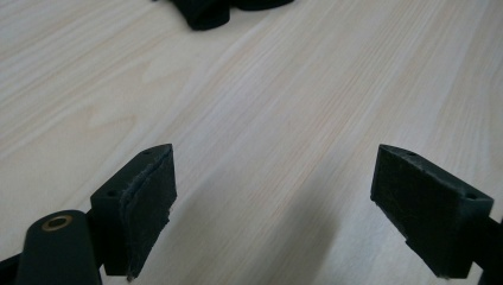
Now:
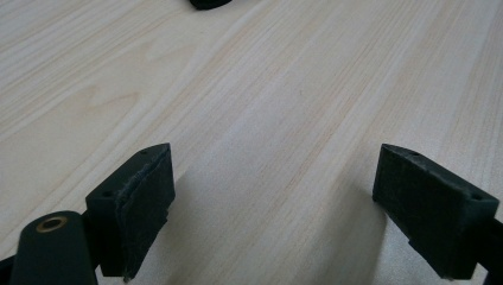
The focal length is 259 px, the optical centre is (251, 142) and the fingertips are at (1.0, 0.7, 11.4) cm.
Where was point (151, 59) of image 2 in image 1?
[147, 82]
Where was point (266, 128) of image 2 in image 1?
[267, 145]
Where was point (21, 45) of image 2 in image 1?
[15, 58]
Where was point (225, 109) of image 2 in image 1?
[222, 134]
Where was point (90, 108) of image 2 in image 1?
[88, 130]
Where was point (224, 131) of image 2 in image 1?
[223, 153]
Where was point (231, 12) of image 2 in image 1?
[227, 35]
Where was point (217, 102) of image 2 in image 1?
[215, 126]
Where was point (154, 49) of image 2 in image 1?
[151, 71]
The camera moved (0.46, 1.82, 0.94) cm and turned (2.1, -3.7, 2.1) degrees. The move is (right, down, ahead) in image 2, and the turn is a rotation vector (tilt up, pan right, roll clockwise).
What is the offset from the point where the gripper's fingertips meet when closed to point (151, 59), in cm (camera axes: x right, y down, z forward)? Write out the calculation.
Same point in image 1: (147, 82)
Lens distortion: small
With the camera's turn undone = (147, 82) rotated by (-2.1, 3.7, -2.1) degrees = (165, 97)
Disparity in y = 97 − 59 = 38 px
Pixels from centre = 97 − 142 = -45 px
Depth = (focal length × move down − pixels from centre × move ahead) ÷ disparity = (259 × 1.82 − (-45) × 0.94) ÷ 38 = (471.38 − (-42.3)) ÷ 38 = 513.68 ÷ 38 = 13.5 cm
Right of the camera = (x − centre x) × depth ÷ focal length = (151 − 251) × 13.5 ÷ 259 = -5.2 cm
Down from the camera = (y − centre y) × depth ÷ focal length = (59 − 142) × 13.5 ÷ 259 = -4.3 cm
Offset = (right, down, depth) − fingertips = (-5.2, -4.3, 13.5) − (1.0, 0.7, 11.4) = (-6.2, -5.0, 2.1) cm
Between the fingers? no
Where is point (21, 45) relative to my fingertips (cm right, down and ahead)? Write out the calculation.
Same point in image 1: (15, 58)
Lens distortion: small
With the camera's turn undone = (15, 58) rotated by (-2.1, 3.7, -2.1) degrees = (44, 80)
Disparity in y = 80 − 45 = 35 px
Pixels from centre = 80 − 142 = -62 px
Depth = (focal length × move down − pixels from centre × move ahead) ÷ disparity = (259 × 1.82 − (-62) × 0.94) ÷ 35 = (471.38 − (-58.28)) ÷ 35 = 529.66 ÷ 35 = 15.1 cm
Right of the camera ≈ -13.6 cm
Down from the camera ≈ -5.7 cm
Offset = (right, down, depth) − fingertips = (-13.6, -5.7, 15.1) − (1.0, 0.7, 11.4) = (-14.6, -6.4, 3.7) cm
Between the fingers? no
